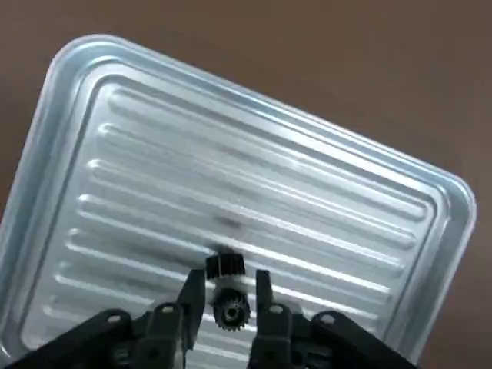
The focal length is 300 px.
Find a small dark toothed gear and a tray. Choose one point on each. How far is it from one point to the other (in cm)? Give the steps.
Small dark toothed gear: at (229, 312), depth ≈ 17.2 cm
Tray: at (254, 138), depth ≈ 17.0 cm
Offset across the image ≈ 10.1 cm
Depth offset = 17.2 - 17.0 = 0.2 cm
Distance = sqrt(offset across the image^2 + depth offset^2) = sqrt(10.1^2 + 0.2^2) = 10.1 cm
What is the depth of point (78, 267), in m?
0.165
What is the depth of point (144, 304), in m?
0.173
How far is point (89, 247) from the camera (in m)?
0.164
